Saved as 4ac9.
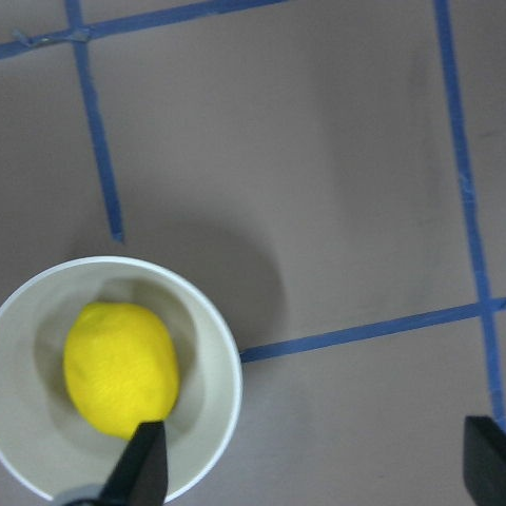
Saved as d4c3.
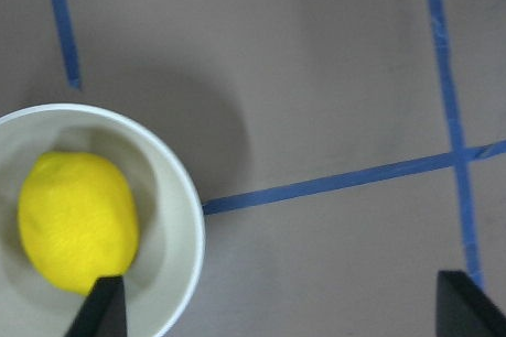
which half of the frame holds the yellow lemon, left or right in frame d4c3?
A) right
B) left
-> B
